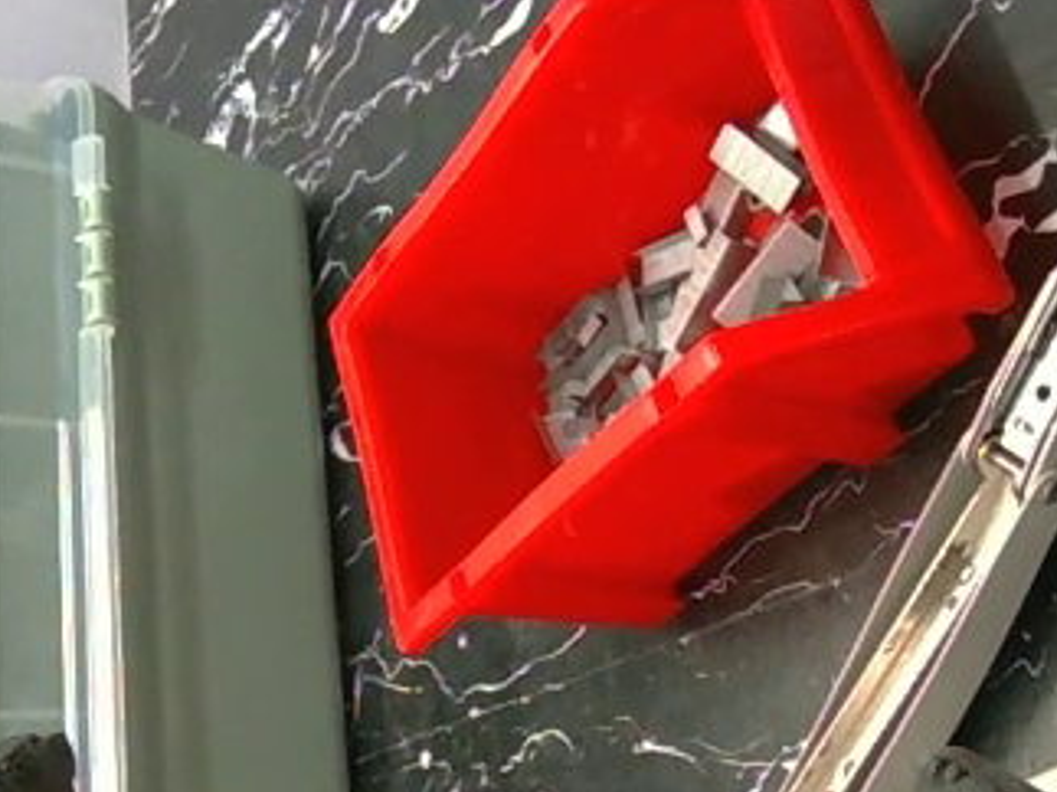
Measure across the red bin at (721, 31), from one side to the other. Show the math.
Real span ≈ 13.4 cm
Opposite edges: (510, 69), (736, 527)
Apparent span = √((736 − 510)² + (527 − 69)²) = 511 px
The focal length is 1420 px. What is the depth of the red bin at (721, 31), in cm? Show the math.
Depth = focal length × real span ÷ apparent span = 1420 × 13.4 ÷ 511 = 37.2 cm
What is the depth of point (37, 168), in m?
0.55
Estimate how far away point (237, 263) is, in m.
0.59
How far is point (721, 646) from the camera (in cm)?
40.8
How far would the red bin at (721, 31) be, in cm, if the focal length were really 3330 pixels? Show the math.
Depth = focal length × real span ÷ apparent span = 3330 × 13.4 ÷ 511 = 87.3 cm
